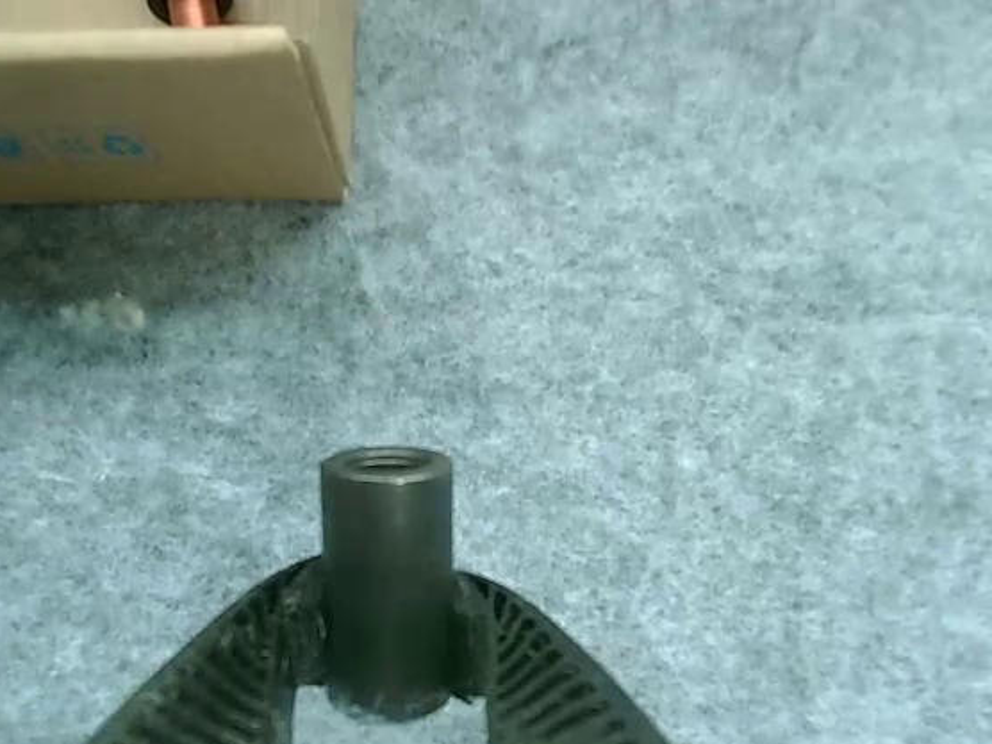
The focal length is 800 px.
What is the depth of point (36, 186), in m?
0.166
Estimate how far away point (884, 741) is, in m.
0.151
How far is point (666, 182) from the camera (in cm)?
17.1
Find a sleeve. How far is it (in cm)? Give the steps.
Position in the image: (388, 537)
Endpoints: (324, 584), (454, 580)
Span in the image = sqrt((454 - 324)^2 + (584 - 580)^2) = 130 px
Actual span: about 1.9 cm
Depth = focal length * actual span / span in the image = 800 * 1.9 / 130 = 11.7 cm
